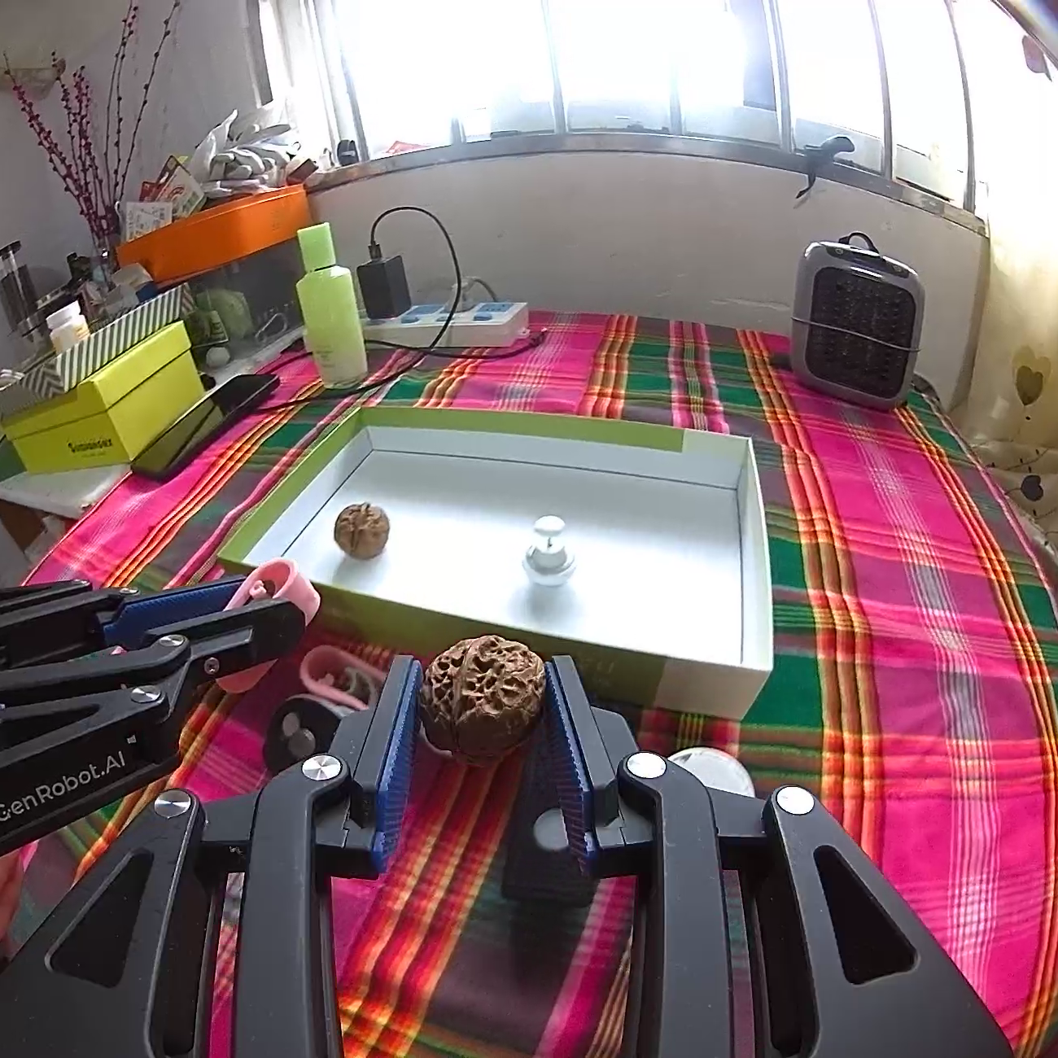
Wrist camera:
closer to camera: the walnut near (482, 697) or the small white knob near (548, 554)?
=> walnut
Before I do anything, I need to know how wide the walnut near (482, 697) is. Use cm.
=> 2.7
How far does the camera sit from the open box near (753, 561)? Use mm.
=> 197
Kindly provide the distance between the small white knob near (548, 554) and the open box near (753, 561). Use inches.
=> 3.7
